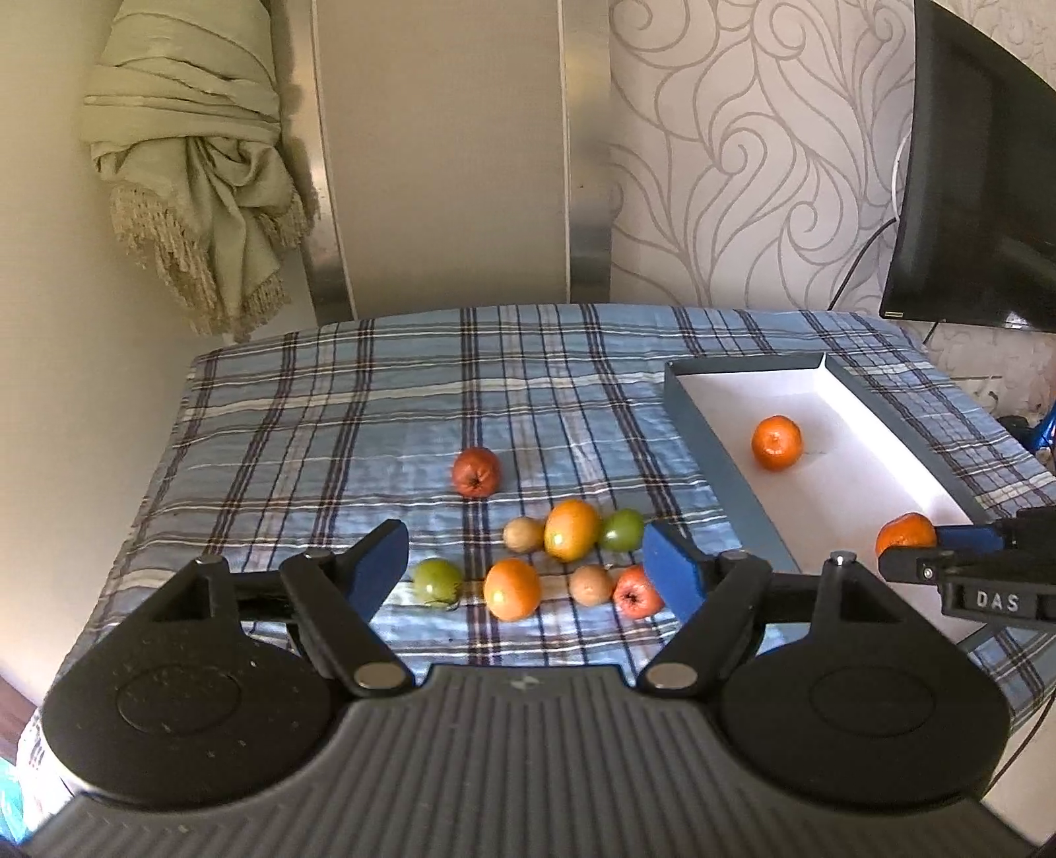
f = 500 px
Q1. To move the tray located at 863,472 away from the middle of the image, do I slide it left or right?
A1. right

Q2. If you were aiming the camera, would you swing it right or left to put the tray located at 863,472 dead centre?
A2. right

